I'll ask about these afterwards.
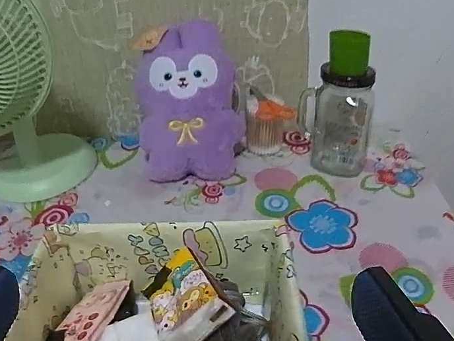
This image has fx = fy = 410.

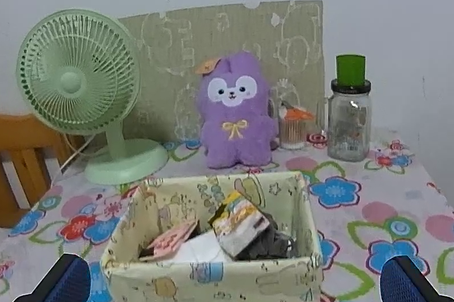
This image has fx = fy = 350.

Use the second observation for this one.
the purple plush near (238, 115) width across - 5 inches
